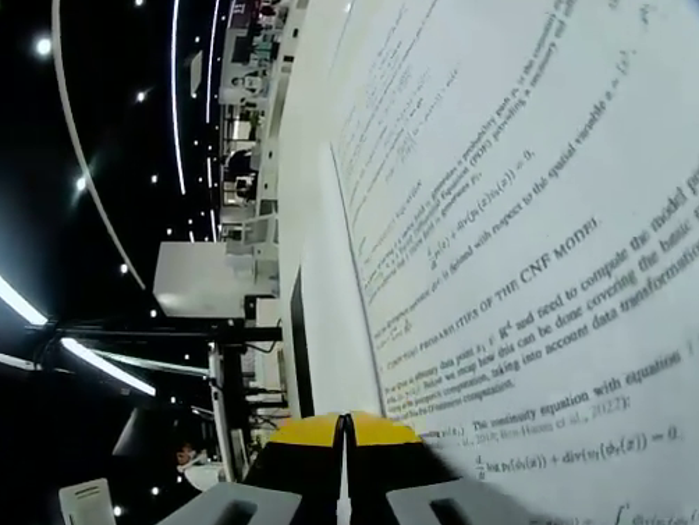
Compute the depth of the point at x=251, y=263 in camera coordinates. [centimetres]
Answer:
382.2 centimetres, roughly.
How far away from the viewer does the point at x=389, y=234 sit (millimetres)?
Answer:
Close to 111 millimetres.
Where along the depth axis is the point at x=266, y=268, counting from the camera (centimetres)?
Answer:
The point at x=266, y=268 sits about 386.7 centimetres away.
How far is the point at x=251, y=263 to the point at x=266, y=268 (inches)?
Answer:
roughly 8.6 inches
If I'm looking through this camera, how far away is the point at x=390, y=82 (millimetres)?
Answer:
Close to 111 millimetres.
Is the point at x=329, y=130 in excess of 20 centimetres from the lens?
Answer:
Yes
